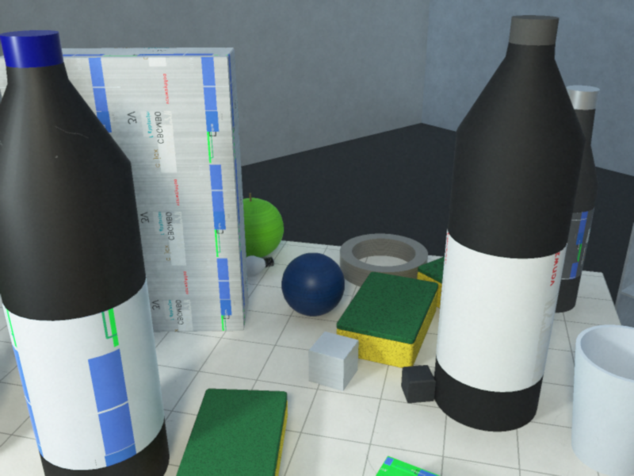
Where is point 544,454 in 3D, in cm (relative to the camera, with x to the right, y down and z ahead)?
(17.4, 16.6, 48.0)

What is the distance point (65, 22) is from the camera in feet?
9.083

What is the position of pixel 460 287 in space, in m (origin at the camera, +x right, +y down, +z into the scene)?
(0.108, 0.037, 0.471)

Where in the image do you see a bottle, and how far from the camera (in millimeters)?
[507, 235], 433 millimeters

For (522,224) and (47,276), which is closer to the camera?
(47,276)

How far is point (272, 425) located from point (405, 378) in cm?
12.7

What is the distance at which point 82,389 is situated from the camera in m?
0.389

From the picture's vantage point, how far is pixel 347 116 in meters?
4.042

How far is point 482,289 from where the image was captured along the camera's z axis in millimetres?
457

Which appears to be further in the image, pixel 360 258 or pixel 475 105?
pixel 360 258

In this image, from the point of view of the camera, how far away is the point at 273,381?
56.4 centimetres

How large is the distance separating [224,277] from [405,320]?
0.179 m

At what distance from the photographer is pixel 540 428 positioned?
1.665ft

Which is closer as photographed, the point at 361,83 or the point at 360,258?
the point at 360,258

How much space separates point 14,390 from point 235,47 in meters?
3.036

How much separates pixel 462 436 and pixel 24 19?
2773 millimetres

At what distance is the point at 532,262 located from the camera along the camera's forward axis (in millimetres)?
441

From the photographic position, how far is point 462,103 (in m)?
4.208
